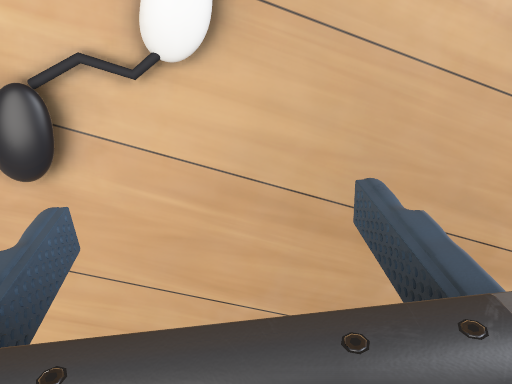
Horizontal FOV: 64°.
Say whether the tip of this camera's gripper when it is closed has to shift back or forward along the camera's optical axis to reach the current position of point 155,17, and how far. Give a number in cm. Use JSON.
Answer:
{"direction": "forward", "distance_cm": 11.9}

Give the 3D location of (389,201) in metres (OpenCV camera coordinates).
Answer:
(0.047, 0.003, 0.142)

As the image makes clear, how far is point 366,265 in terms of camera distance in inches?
16.48

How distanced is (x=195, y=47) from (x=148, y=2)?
0.139 feet

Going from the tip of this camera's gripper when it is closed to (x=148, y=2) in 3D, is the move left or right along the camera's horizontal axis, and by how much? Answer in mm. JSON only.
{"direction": "left", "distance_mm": 58}

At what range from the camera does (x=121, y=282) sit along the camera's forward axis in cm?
39.9

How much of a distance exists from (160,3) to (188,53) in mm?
38

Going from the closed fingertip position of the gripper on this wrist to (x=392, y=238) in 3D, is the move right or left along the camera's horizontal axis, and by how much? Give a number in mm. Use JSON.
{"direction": "right", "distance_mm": 58}

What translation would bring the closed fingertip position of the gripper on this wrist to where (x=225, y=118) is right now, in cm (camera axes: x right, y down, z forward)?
(-1.0, -7.0, 17.6)

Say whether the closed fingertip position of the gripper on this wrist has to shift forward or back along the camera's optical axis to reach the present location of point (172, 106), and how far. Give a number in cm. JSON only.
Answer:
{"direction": "forward", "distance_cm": 16.8}

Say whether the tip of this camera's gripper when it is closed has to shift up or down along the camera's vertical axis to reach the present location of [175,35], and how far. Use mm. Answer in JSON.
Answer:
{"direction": "up", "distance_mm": 120}

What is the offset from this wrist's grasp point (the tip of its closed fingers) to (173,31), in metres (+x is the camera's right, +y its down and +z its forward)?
(-0.042, -0.122, 0.123)

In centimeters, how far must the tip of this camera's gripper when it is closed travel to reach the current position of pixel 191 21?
17.8

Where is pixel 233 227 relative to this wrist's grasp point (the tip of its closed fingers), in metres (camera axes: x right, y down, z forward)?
(-0.006, 0.024, 0.221)

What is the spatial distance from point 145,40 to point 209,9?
0.172 feet

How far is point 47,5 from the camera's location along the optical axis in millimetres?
291

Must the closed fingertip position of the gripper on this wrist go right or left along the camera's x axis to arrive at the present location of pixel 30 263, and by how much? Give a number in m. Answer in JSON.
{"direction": "left", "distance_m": 0.053}

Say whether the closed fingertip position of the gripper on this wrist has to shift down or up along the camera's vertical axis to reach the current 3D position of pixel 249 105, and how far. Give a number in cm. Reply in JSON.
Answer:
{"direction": "up", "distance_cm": 8.0}

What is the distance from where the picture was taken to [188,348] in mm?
70

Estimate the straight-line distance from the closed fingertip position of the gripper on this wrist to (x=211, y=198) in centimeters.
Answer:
20.8
